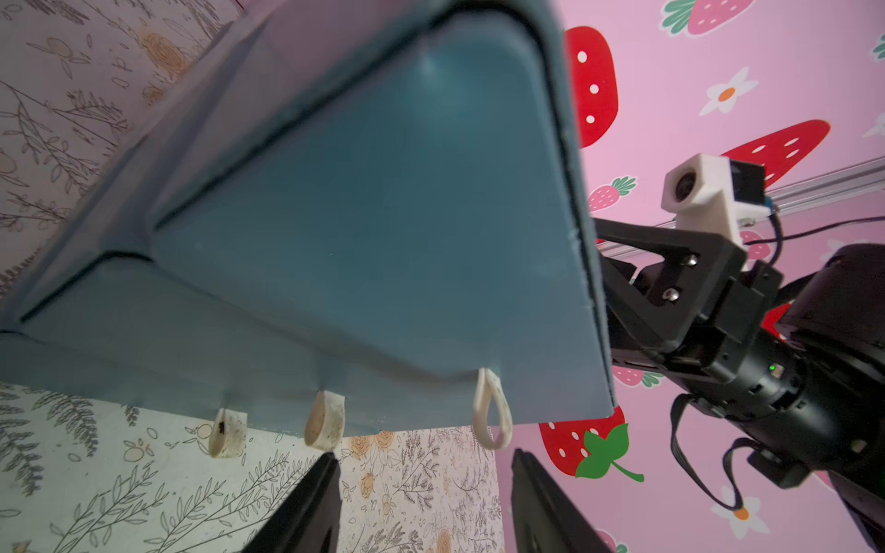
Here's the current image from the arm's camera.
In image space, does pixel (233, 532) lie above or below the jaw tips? Below
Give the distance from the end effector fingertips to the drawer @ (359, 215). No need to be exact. Around 8 cm
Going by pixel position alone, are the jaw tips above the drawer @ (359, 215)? No
